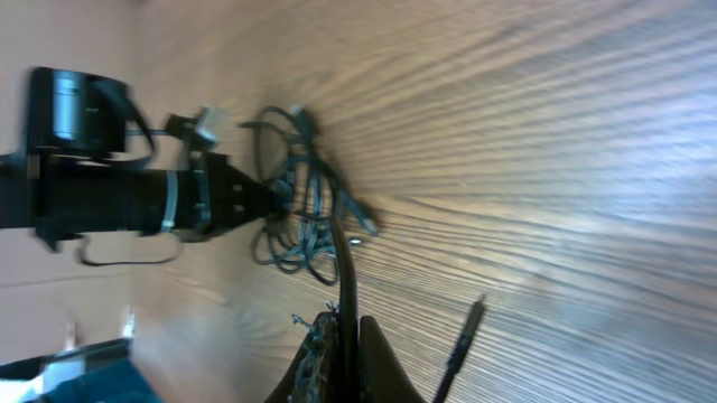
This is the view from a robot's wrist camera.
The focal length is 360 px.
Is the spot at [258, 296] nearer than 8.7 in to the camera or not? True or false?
False.
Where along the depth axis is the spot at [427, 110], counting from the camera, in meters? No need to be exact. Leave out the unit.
0.28
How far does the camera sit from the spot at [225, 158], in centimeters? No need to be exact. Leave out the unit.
35
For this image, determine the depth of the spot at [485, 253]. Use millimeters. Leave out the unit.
251
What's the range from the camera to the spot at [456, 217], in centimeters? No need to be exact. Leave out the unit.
27
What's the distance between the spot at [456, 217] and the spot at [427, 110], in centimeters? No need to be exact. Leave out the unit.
9
